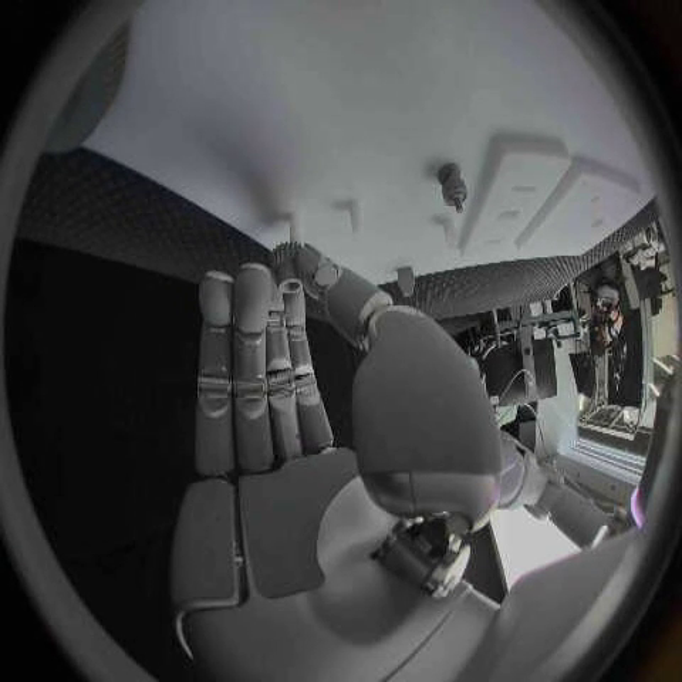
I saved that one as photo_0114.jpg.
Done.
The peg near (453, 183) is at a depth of 78 mm.
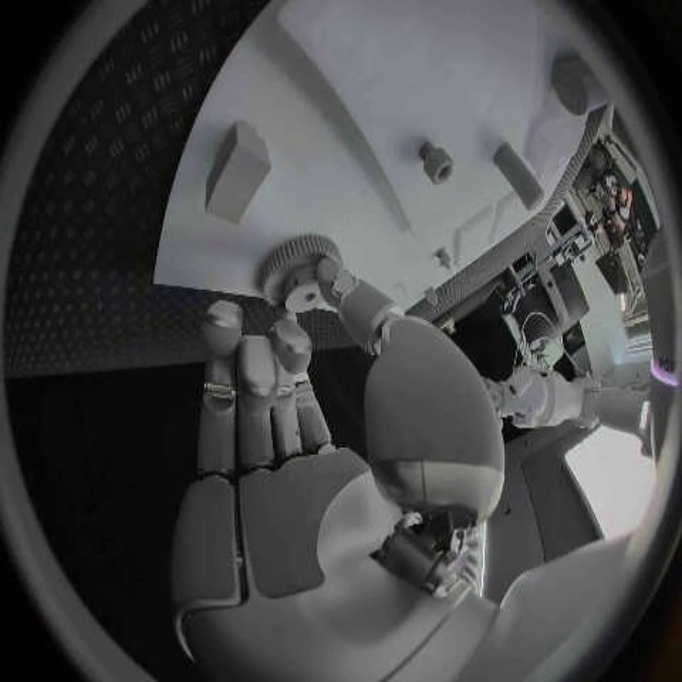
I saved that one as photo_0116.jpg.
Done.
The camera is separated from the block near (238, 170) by 41 mm.
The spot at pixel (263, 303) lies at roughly 159 mm from the camera.
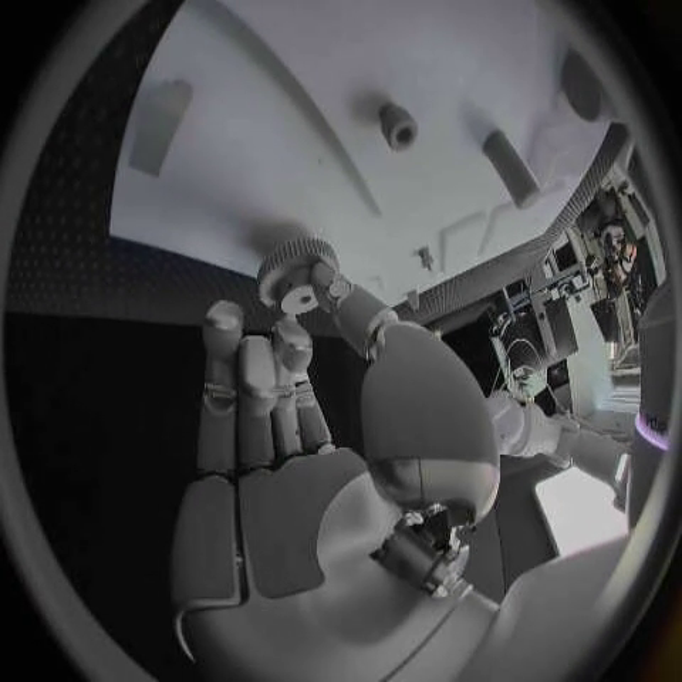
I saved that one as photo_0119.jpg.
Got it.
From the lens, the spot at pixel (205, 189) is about 75 mm away.
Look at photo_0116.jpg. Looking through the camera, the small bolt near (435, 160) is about 64 mm away.
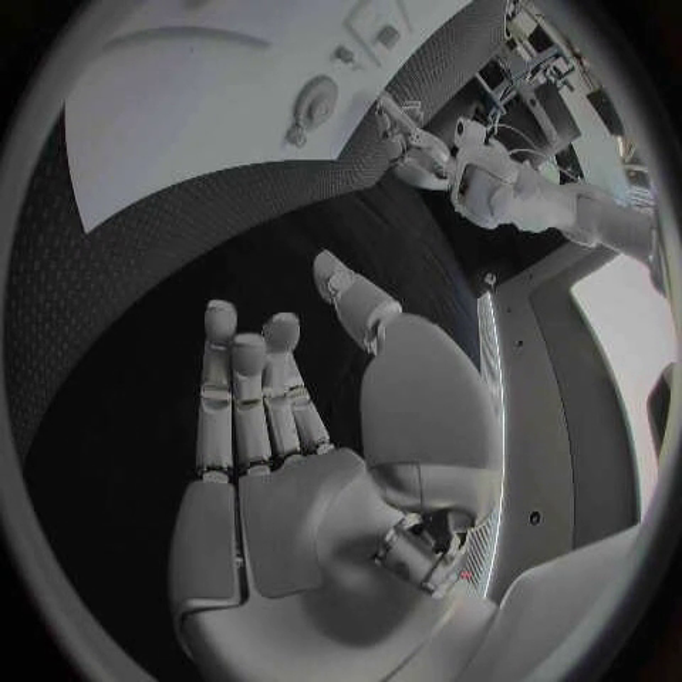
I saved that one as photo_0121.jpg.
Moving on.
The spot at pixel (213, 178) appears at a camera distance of 154 mm.
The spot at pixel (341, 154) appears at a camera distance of 325 mm.
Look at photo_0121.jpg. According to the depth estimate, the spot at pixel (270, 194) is 268 mm from the camera.
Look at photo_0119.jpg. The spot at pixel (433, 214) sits 140 mm from the camera.
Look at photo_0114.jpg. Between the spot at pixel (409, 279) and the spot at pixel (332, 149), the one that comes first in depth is the spot at pixel (332, 149).
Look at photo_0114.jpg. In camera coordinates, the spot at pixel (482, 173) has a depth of 76 mm.
